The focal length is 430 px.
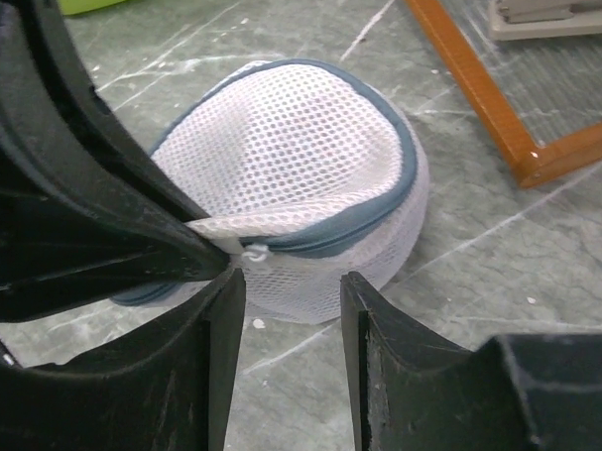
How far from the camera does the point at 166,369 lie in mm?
70

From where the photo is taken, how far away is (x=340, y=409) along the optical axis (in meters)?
0.26

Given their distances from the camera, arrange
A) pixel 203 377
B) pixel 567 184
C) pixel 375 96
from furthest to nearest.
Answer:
pixel 567 184 > pixel 375 96 > pixel 203 377

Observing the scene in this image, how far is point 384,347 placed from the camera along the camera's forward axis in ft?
0.25

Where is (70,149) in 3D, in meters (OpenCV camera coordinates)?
(-0.056, -0.018, 0.104)

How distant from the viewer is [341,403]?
26.1 centimetres

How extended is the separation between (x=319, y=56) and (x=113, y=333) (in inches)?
10.46

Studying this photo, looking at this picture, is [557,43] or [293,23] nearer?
[557,43]

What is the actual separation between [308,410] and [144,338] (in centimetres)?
20.3

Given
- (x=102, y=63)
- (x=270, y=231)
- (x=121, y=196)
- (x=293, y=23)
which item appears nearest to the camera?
(x=121, y=196)

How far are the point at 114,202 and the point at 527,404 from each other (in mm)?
113

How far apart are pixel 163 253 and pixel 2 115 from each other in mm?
80

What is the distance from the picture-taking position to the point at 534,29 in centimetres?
28.9

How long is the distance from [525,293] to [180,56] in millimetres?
333

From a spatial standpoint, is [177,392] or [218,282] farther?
[218,282]

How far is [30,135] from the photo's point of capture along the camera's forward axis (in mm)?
86

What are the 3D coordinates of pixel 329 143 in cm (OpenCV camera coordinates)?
(1.4, -4.1, 21.3)

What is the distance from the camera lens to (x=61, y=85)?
0.11m

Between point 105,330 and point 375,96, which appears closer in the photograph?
point 375,96

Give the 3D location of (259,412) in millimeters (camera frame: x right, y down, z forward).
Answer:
(-26, 117, 269)

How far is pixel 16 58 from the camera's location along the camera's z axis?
0.269ft

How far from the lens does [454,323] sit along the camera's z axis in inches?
10.33
